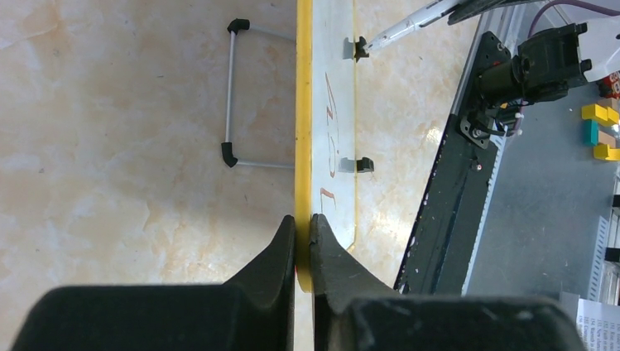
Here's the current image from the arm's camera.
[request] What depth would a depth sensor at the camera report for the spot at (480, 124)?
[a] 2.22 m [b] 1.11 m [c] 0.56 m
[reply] [c]
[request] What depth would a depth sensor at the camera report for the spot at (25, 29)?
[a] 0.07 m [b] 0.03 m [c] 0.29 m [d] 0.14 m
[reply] [c]
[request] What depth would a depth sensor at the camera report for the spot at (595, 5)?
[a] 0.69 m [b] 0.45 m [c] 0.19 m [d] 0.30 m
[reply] [a]
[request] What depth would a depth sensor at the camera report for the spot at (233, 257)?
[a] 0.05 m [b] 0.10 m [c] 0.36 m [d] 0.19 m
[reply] [c]
